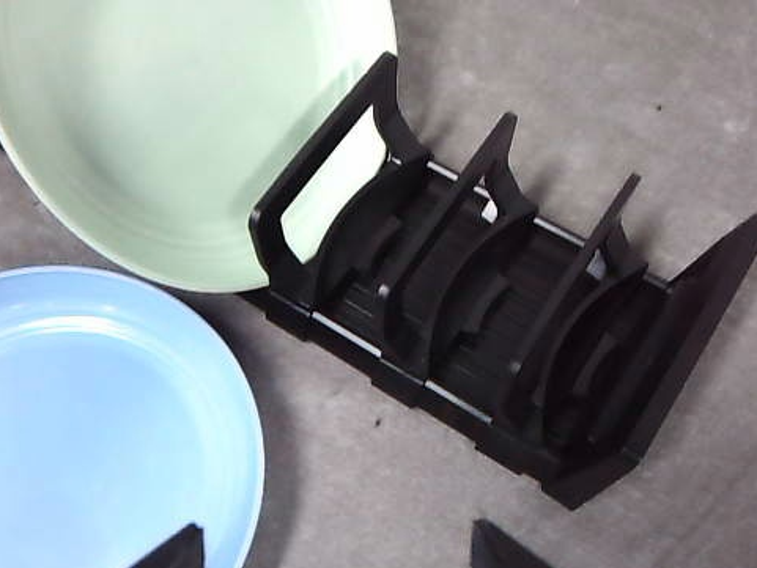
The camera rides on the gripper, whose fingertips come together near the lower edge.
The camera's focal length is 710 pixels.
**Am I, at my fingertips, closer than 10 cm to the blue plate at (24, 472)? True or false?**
False

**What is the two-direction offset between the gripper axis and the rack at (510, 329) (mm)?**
Right 84 mm, then down 30 mm

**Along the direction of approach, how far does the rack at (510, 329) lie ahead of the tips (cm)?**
21.8 cm

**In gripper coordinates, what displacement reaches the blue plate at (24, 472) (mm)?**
Left 138 mm, then down 83 mm, then forward 176 mm

